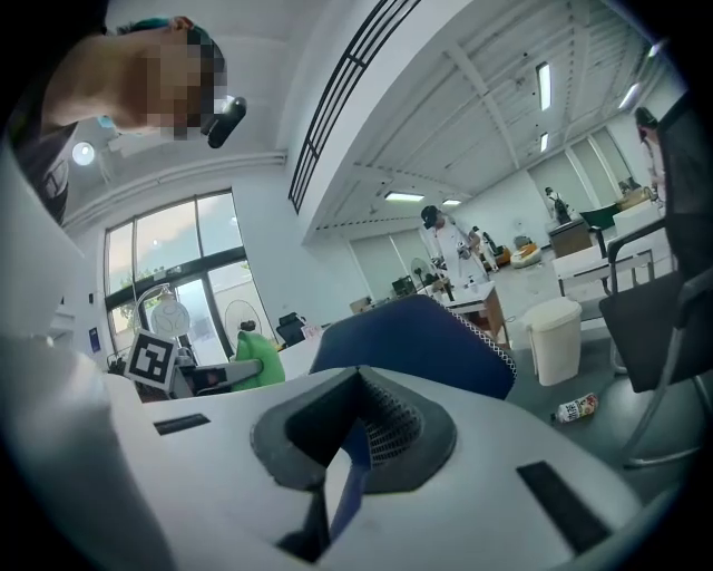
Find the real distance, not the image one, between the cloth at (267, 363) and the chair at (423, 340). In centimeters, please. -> 29.1 centimeters
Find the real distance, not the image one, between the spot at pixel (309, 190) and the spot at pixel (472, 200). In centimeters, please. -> 526.1 centimeters
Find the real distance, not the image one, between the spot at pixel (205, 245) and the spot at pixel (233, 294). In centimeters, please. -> 127.8 centimeters
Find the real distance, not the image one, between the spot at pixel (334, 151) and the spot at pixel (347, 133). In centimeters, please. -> 30.4 centimeters
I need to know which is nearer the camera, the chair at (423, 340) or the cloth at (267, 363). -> The cloth
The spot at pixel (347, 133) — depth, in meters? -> 1.497 meters
